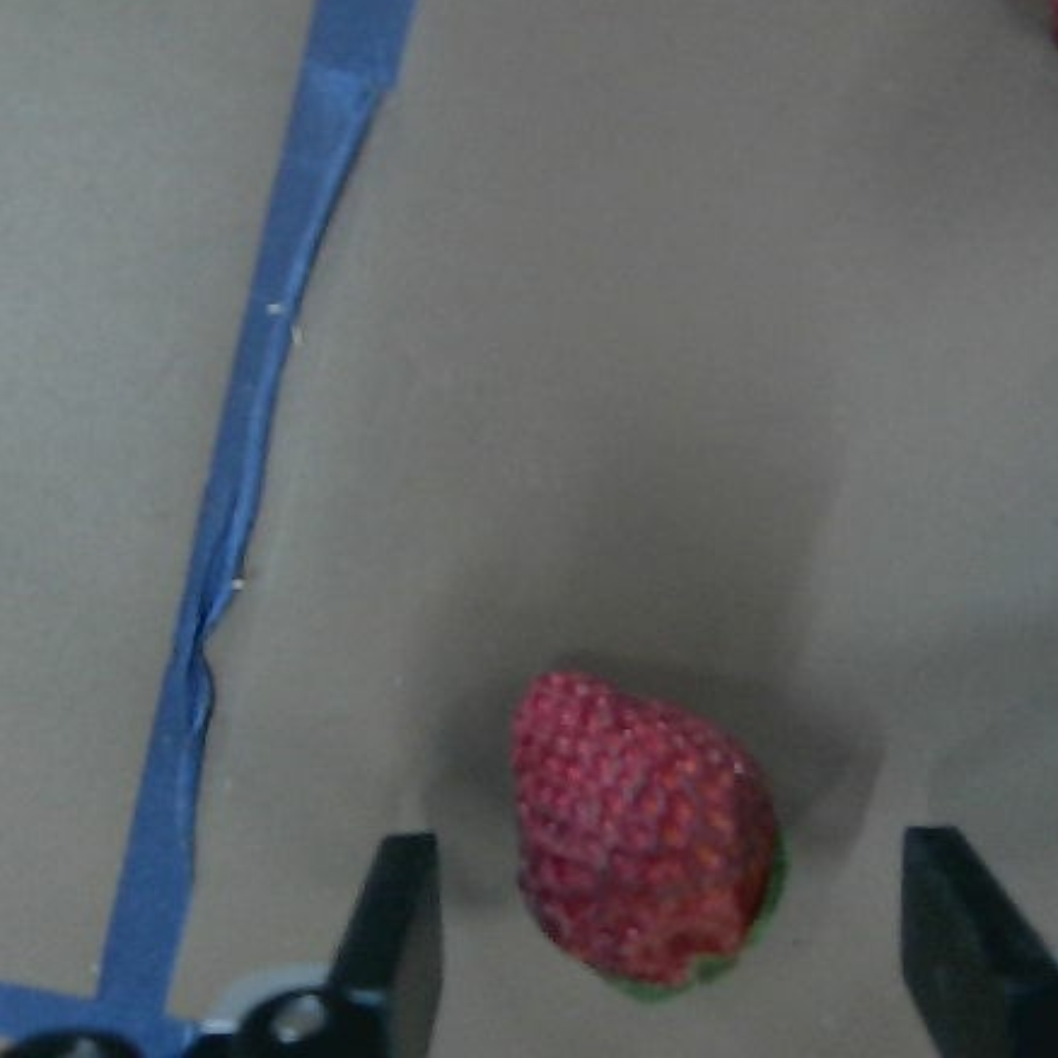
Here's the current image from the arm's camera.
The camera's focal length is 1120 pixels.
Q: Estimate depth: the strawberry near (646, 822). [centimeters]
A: The distance between the lens and the strawberry near (646, 822) is 12.6 centimeters.
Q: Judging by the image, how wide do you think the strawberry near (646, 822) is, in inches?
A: The real-world width of the strawberry near (646, 822) is close to 1.2 inches.
